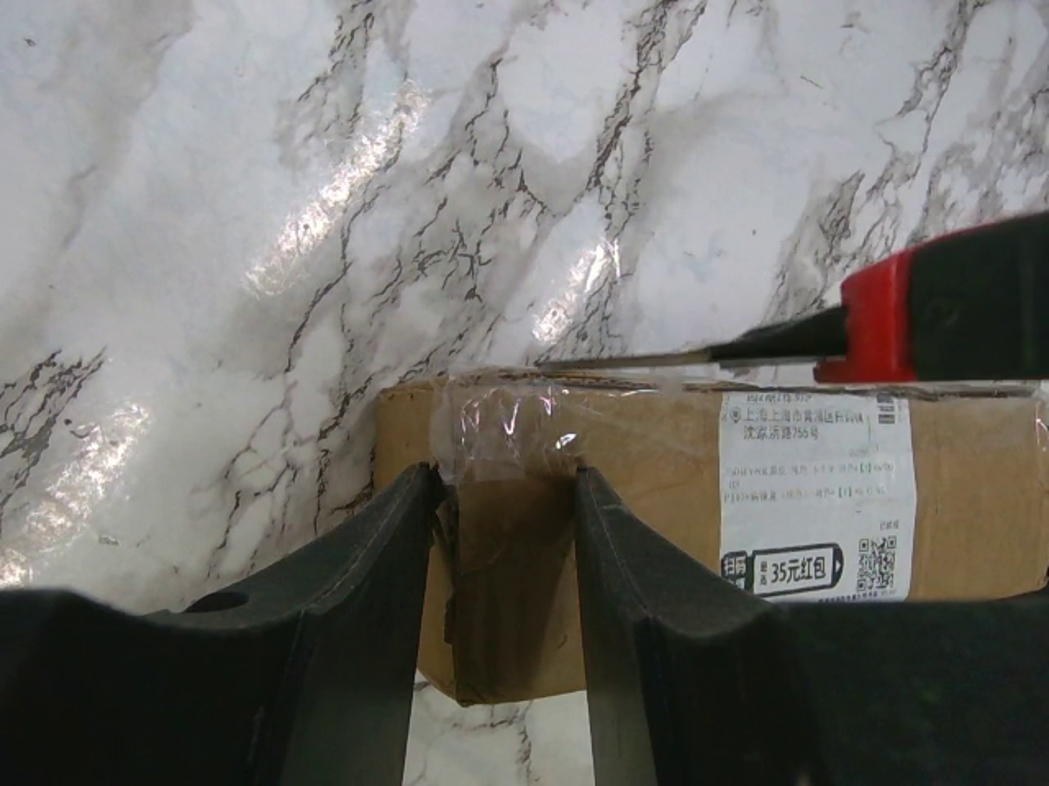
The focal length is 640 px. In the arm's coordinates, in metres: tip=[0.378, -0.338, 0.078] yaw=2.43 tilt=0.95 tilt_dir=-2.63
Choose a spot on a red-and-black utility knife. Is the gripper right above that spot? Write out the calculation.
Red-and-black utility knife: pixel (956, 307)
Where the gripper would land: (501, 481)
Offset right in the image: about 0.006 m
Offset up in the image: about 0.028 m
Image right, in the arm's axes = (cos(yaw), sin(yaw)) = (cos(2.43), sin(2.43)) = (-0.757, 0.653)
Image up, in the arm's axes = (-sin(yaw), cos(yaw)) = (-0.653, -0.757)
Move = offset right * image right + offset up * image up = 0.006 * (-0.757, 0.653) + 0.028 * (-0.653, -0.757) = (-0.023, -0.017) m
Target = tip + move = (0.378, -0.338) + (-0.023, -0.017) = (0.355, -0.355) m
Length of the move = sqrt((-0.023)^2 + (-0.017)^2) = 0.029 m
Lined up (within 0.02 m)? 0.029 >= 0.02, so no
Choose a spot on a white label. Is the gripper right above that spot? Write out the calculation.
White label: pixel (817, 467)
Where the gripper would land: (501, 481)
Offset right in the image: about 0.093 m
Offset up in the image: about 0.000 m
Image right, in the arm's axes = (cos(yaw), sin(yaw)) = (cos(2.43), sin(2.43)) = (-0.757, 0.653)
Image up, in the arm's axes = (-sin(yaw), cos(yaw)) = (-0.653, -0.757)
Move = offset right * image right + offset up * image up = 0.093 * (-0.757, 0.653) + 0.000 * (-0.653, -0.757) = (-0.070, 0.061) m
Target = tip + move = (0.378, -0.338) + (-0.070, 0.061) = (0.308, -0.277) m
Length of the move = sqrt((-0.070)^2 + 0.061^2) = 0.093 m
Lined up (within 0.02 m)? 0.093 >= 0.02, so no
